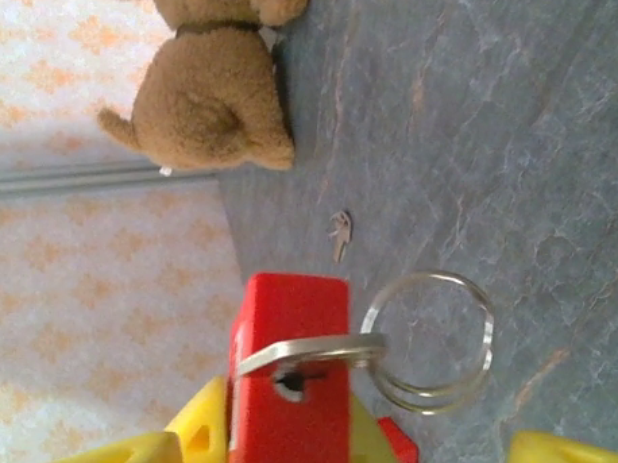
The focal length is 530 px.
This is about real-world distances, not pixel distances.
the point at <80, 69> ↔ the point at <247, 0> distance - 32.4 cm
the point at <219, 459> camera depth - 11.4 cm
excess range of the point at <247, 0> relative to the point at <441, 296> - 16.3 cm
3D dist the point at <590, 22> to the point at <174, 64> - 37.1 cm
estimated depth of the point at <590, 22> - 20.0 cm
